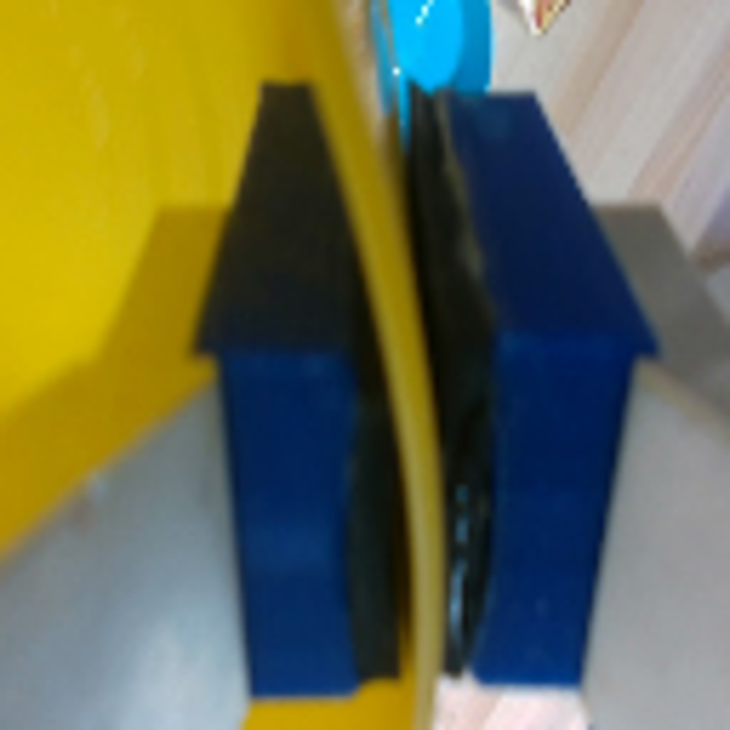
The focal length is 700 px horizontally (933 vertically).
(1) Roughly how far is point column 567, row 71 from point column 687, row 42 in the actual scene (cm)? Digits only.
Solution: 9.9
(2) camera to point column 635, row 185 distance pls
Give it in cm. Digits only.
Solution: 61.1
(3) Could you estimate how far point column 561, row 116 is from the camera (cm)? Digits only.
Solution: 58.1
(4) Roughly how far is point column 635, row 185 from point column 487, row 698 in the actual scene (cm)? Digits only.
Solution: 46.5
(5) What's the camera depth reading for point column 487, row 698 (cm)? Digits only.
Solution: 81.9
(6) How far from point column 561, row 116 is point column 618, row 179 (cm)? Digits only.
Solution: 7.0
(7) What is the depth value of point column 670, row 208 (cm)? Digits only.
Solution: 62.2
